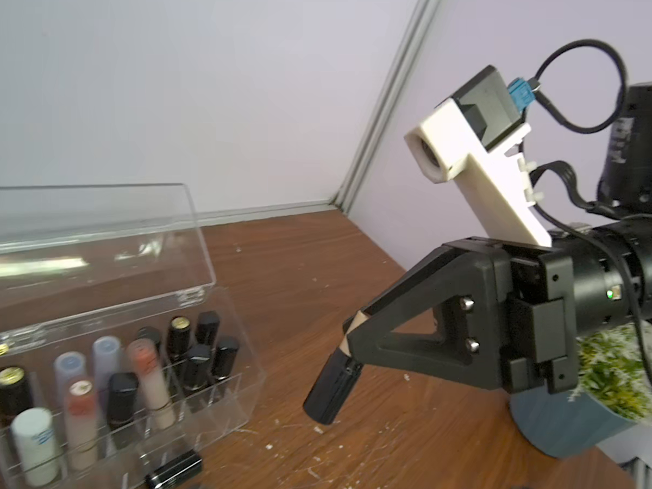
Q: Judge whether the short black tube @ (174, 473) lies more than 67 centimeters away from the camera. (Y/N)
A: N
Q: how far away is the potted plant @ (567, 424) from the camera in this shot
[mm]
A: 424 millimeters or so.
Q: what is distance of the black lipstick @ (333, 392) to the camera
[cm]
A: Its depth is about 19.7 centimeters.
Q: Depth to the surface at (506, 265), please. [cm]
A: Around 16.9 centimeters.
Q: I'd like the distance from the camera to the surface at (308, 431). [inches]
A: The surface at (308, 431) sits about 14.9 inches away.
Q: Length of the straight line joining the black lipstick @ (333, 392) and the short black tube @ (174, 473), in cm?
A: 19.3 centimeters or so.
